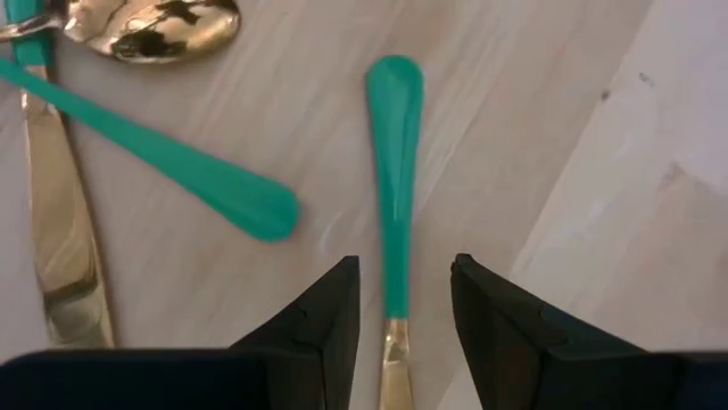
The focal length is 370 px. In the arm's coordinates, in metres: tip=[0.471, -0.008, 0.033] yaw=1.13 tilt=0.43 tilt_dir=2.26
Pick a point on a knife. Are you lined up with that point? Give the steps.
Knife: pixel (69, 273)
Where the gripper would land: (379, 258)
Gap right in the picture ≈ -0.103 m
Gap up in the picture ≈ -0.003 m
Picture right, in the arm's axes = (cos(yaw), sin(yaw)) = (cos(1.13), sin(1.13)) = (0.427, 0.904)
Picture up, in the arm's axes = (-sin(yaw), cos(yaw)) = (-0.904, 0.427)
Move = gap right × picture right + gap up × picture up = -0.103 × (0.427, 0.904) + (-0.003) × (-0.904, 0.427) = (-0.041, -0.094) m
Goal = tip + move = (0.471, -0.008) + (-0.041, -0.094) = (0.430, -0.102) m
Length of the move = √((-0.041)² + (-0.094)²) = 0.103 m
Lined up (within 0.02 m)? 0.103 ≥ 0.02, so no
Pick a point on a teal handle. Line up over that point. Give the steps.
Teal handle: pixel (31, 49)
Where the gripper would land: (379, 258)
Gap right in the picture ≈ -0.113 m
Gap up in the picture ≈ 0.067 m
Picture right, in the arm's axes = (cos(yaw), sin(yaw)) = (cos(1.13), sin(1.13)) = (0.427, 0.904)
Picture up, in the arm's axes = (-sin(yaw), cos(yaw)) = (-0.904, 0.427)
Move = gap right × picture right + gap up × picture up = -0.113 × (0.427, 0.904) + 0.067 × (-0.904, 0.427) = (-0.109, -0.074) m
Goal = tip + move = (0.471, -0.008) + (-0.109, -0.074) = (0.362, -0.082) m
Length of the move = √((-0.109)² + (-0.074)²) = 0.132 m
Lined up to begin with (within 0.02 m)? 0.132 ≥ 0.02, so no
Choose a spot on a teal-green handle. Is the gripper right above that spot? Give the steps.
Teal-green handle: pixel (395, 87)
Where the gripper would land: (379, 258)
Gap right in the picture ≈ 0.005 m
Gap up in the picture ≈ 0.064 m
Picture right, in the arm's axes = (cos(yaw), sin(yaw)) = (cos(1.13), sin(1.13)) = (0.427, 0.904)
Picture up, in the arm's axes = (-sin(yaw), cos(yaw)) = (-0.904, 0.427)
Move = gap right × picture right + gap up × picture up = 0.005 × (0.427, 0.904) + 0.064 × (-0.904, 0.427) = (-0.056, 0.032) m
Goal = tip + move = (0.471, -0.008) + (-0.056, 0.032) = (0.415, 0.024) m
Length of the move = √((-0.056)² + 0.032²) = 0.064 m
Lined up (within 0.02 m)? 0.064 ≥ 0.02, so no
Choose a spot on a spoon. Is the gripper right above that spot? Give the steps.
Spoon: pixel (145, 32)
Where the gripper would land: (379, 258)
Gap right in the picture ≈ -0.080 m
Gap up in the picture ≈ 0.075 m
Picture right, in the arm's axes = (cos(yaw), sin(yaw)) = (cos(1.13), sin(1.13)) = (0.427, 0.904)
Picture up, in the arm's axes = (-sin(yaw), cos(yaw)) = (-0.904, 0.427)
Move = gap right × picture right + gap up × picture up = -0.080 × (0.427, 0.904) + 0.075 × (-0.904, 0.427) = (-0.102, -0.040) m
Goal = tip + move = (0.471, -0.008) + (-0.102, -0.040) = (0.369, -0.048) m
Length of the move = √((-0.102)² + (-0.040)²) = 0.110 m
Lined up (within 0.02 m)? 0.110 ≥ 0.02, so no
